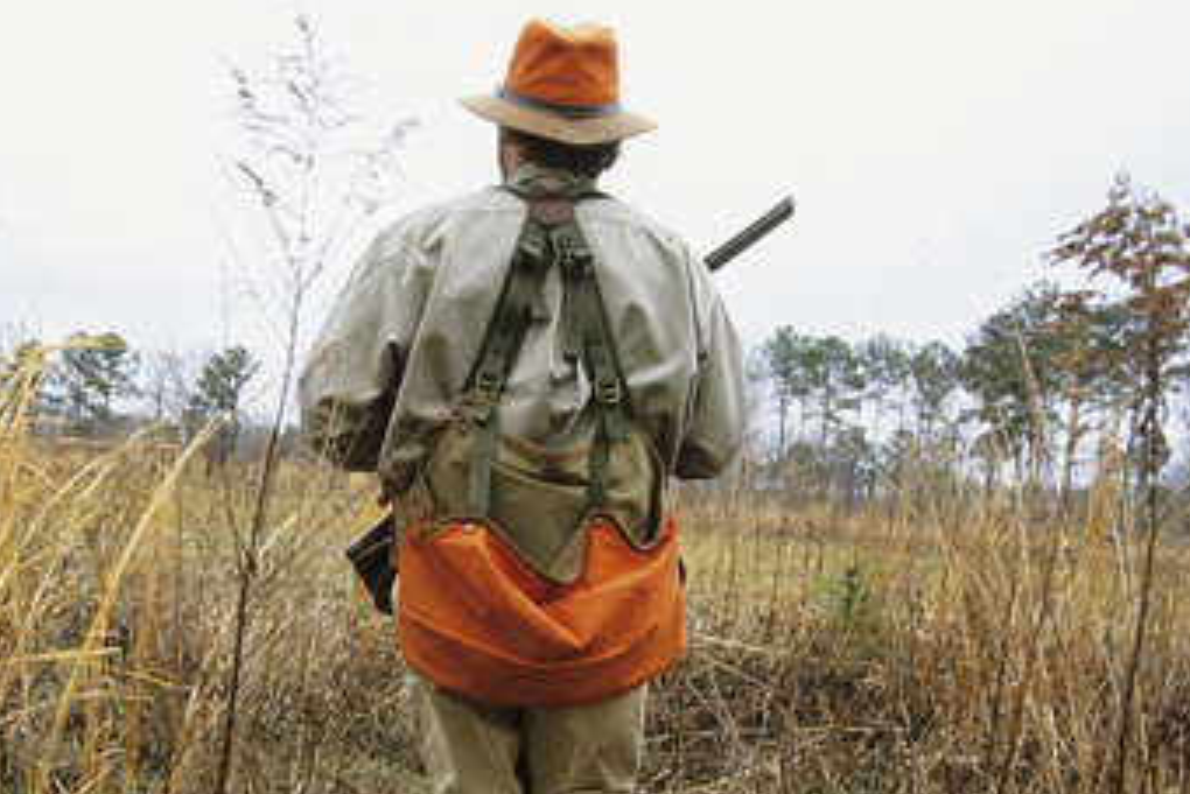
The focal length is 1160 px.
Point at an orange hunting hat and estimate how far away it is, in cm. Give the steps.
Pixel: (561, 85)
Endpoints: (463, 99), (652, 124)
Apparent span = √((652 − 463)² + (124 − 99)²) = 191 px
Real span ≈ 30.8 cm
Distance = focal length × real span / apparent span = 1160 × 30.8 / 191 = 187.1 cm
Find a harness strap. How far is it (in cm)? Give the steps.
Pixel: (572, 341)
Endpoints: (488, 512), (554, 194)
Apparent span = √((554 − 488)² + (512 − 194)²) = 325 px
Real span ≈ 49.5 cm
Distance = focal length × real span / apparent span = 1160 × 49.5 / 325 = 176.7 cm
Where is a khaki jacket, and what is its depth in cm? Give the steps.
Pixel: (547, 390)
Endpoints: (313, 348), (736, 341)
Apparent span = √((736 − 313)² + (348 − 341)²) = 423 px
Real span ≈ 66.1 cm
Distance = focal length × real span / apparent span = 1160 × 66.1 / 423 = 181.3 cm
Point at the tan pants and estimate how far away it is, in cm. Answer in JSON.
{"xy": [516, 781], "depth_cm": 183.0}
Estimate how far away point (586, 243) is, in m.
1.784
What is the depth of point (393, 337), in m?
1.795
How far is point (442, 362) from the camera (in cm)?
178.1
